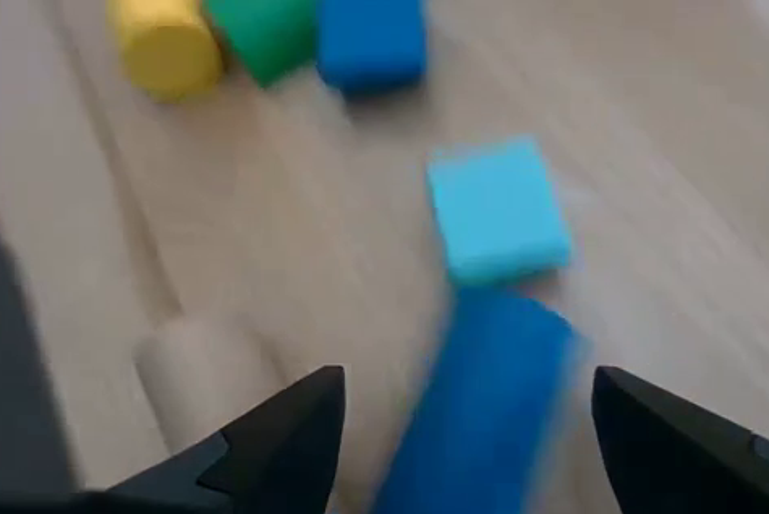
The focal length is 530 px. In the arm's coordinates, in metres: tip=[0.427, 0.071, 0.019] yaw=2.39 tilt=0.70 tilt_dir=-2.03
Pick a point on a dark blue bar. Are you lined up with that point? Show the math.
Dark blue bar: pixel (463, 430)
Spot straight below the gripper: (474, 387)
Offset right in the picture ≈ -0.002 m
Offset up in the picture ≈ -0.009 m
Picture right, in the arm's axes = (cos(yaw), sin(yaw)) = (cos(2.39), sin(2.39)) = (-0.731, 0.683)
Picture up, in the arm's axes = (-sin(yaw), cos(yaw)) = (-0.683, -0.731)
Move = offset right · picture right + offset up · picture up = -0.002 · (-0.731, 0.683) + (-0.009) · (-0.683, -0.731) = (0.008, 0.005) m
New position = tip + move = (0.427, 0.071) + (0.008, 0.005) = (0.435, 0.076) m
Length of the move = √(0.008² + 0.005²) = 0.009 m
Lined up (within 0.02 m)? 0.009 < 0.02, so yes
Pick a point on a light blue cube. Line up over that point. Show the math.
Light blue cube: pixel (501, 206)
Spot straight below the gripper: (474, 387)
Offset right in the picture ≈ 0.008 m
Offset up in the picture ≈ 0.043 m
Picture right, in the arm's axes = (cos(yaw), sin(yaw)) = (cos(2.39), sin(2.39)) = (-0.731, 0.683)
Picture up, in the arm's axes = (-sin(yaw), cos(yaw)) = (-0.683, -0.731)
Move = offset right · picture right + offset up · picture up = 0.008 · (-0.731, 0.683) + 0.043 · (-0.683, -0.731) = (-0.035, -0.026) m
New position = tip + move = (0.427, 0.071) + (-0.035, -0.026) = (0.392, 0.045) m
Length of the move = √((-0.035)² + (-0.026)²) = 0.044 m
Lined up before the move (within 0.02 m)? 0.044 ≥ 0.02, so no
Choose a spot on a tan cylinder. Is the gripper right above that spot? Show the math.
Tan cylinder: pixel (198, 372)
Spot straight below the gripper: (474, 387)
Offset right in the picture ≈ -0.061 m
Offset up in the picture ≈ 0.003 m
Picture right, in the arm's axes = (cos(yaw), sin(yaw)) = (cos(2.39), sin(2.39)) = (-0.731, 0.683)
Picture up, in the arm's axes = (-sin(yaw), cos(yaw)) = (-0.683, -0.731)
Move = offset right · picture right + offset up · picture up = -0.061 · (-0.731, 0.683) + 0.003 · (-0.683, -0.731) = (0.043, -0.044) m
New position = tip + move = (0.427, 0.071) + (0.043, -0.044) = (0.470, 0.027) m
Length of the move = √(0.043² + (-0.044)²) = 0.062 m
Lined up (within 0.02 m)? 0.062 ≥ 0.02, so no
